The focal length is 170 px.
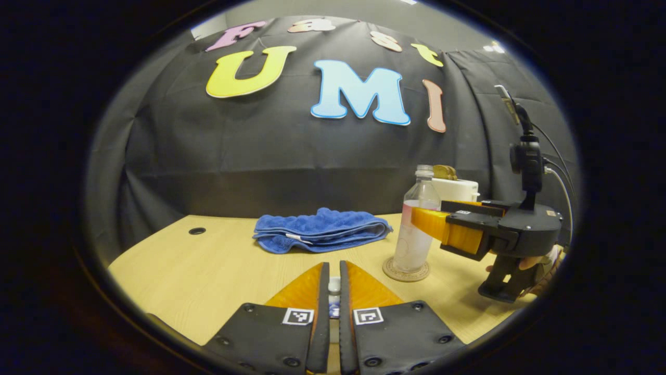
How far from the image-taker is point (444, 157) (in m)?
0.543

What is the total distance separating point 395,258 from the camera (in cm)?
26.2

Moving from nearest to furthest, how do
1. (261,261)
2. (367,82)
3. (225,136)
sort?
(261,261) < (225,136) < (367,82)

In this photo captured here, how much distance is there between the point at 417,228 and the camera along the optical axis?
221 mm

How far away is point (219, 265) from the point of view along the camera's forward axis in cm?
24.5

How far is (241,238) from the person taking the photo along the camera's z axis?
1.262 feet

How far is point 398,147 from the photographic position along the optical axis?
1.839 feet

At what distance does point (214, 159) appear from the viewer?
0.443m

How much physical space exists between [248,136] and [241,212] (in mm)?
296

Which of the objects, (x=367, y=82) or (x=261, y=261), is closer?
(x=261, y=261)

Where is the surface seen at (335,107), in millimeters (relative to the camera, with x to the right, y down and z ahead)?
(3, -328, 503)

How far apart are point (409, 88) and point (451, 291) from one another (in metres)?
0.760

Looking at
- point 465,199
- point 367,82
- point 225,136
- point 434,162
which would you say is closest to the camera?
point 465,199

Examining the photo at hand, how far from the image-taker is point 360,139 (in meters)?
0.536

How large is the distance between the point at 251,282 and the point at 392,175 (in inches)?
22.02

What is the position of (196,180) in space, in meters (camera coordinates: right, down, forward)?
(-0.489, -0.044, 0.442)

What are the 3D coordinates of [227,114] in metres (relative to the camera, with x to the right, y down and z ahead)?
(-0.366, -0.298, 0.422)

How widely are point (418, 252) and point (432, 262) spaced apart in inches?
3.61

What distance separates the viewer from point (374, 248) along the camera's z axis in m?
0.367

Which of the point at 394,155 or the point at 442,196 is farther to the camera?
the point at 394,155

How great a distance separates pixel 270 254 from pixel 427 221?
12.61 inches

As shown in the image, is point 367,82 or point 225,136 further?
point 367,82

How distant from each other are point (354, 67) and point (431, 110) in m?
0.369
